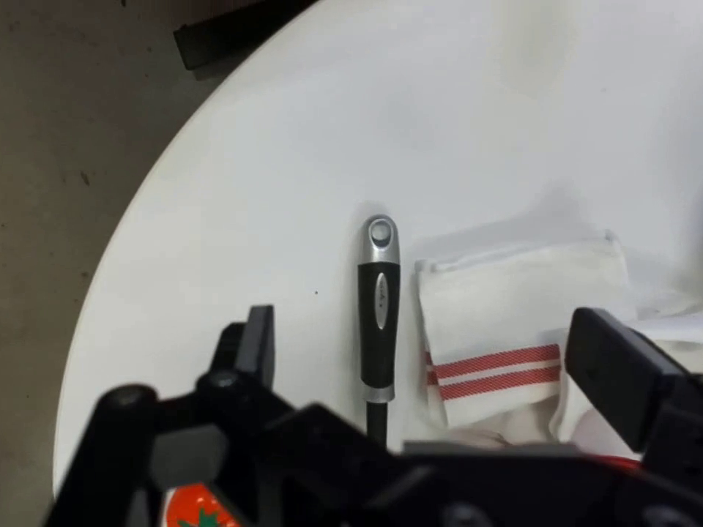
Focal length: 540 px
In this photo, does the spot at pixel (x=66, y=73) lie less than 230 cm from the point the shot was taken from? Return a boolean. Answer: True
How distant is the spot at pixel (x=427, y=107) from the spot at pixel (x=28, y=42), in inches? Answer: Approximately 41.0 in.
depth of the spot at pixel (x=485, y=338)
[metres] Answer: Roughly 0.388 m.
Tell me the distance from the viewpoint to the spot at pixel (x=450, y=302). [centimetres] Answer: It's 38.8 cm away.
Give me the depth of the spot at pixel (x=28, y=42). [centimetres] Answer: Its depth is about 105.9 cm.
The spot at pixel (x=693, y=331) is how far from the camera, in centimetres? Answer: I'd say 36.6 cm.
